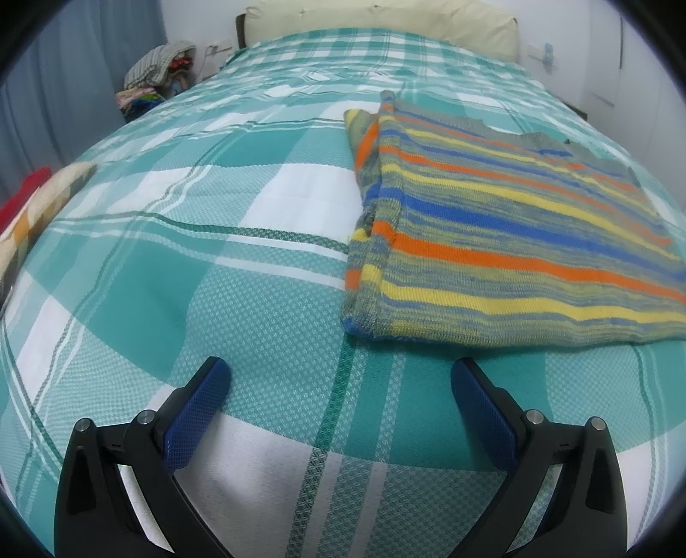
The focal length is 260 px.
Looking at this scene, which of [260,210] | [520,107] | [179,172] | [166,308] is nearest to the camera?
[166,308]

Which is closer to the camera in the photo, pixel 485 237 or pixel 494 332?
pixel 494 332

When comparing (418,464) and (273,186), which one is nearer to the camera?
(418,464)

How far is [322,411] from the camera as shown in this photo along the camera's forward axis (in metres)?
0.081

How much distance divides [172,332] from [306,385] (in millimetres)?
68

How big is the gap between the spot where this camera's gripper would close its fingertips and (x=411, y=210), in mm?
84

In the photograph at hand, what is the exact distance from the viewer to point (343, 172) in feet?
0.556

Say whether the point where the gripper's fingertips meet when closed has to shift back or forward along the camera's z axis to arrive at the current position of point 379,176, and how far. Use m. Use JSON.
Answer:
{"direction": "forward", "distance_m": 0.028}

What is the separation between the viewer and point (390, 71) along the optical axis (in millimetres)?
609

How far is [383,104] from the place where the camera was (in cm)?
22.2

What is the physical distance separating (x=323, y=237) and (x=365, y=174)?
6.5 cm

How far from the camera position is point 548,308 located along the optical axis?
0.307ft

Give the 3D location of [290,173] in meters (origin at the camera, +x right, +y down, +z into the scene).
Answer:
(-0.035, -0.080, 0.175)

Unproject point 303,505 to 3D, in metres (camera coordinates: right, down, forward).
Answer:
(-0.011, 0.069, 0.061)

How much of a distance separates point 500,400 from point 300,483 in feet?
0.226

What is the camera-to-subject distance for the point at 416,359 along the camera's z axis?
91 millimetres

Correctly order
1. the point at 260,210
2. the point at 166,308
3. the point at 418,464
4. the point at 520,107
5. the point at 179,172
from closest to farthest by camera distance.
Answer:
the point at 418,464 < the point at 166,308 < the point at 260,210 < the point at 179,172 < the point at 520,107

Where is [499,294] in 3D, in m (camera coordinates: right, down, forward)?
(0.071, 0.004, 0.102)

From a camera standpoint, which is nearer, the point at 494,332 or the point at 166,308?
the point at 494,332

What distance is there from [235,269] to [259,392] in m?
0.062

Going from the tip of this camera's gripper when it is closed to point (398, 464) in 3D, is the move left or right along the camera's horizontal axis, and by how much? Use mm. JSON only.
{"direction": "right", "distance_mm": 19}

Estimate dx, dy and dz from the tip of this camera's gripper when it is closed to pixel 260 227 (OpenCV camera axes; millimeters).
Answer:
(-44, -67, 10)

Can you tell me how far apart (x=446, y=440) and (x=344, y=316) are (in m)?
0.060

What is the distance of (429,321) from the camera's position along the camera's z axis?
3.76 inches

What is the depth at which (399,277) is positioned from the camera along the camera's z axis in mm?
110

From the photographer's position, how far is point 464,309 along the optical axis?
9.8 cm

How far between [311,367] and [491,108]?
1.414 ft
